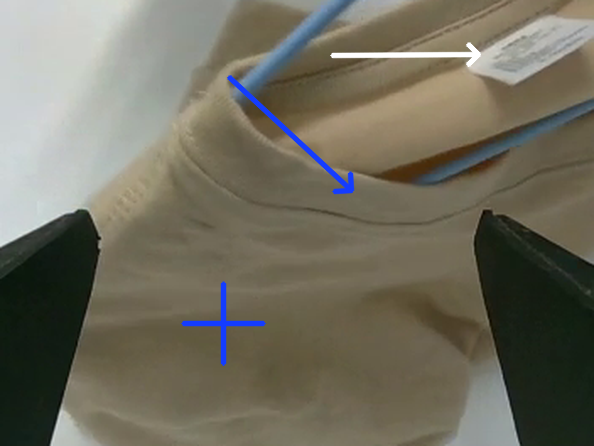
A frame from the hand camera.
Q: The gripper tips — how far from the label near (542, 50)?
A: 84 millimetres in a straight line.
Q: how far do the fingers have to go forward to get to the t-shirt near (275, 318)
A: About 21 millimetres along the axis.
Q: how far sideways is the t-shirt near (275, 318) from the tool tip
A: From here, 6 millimetres left.
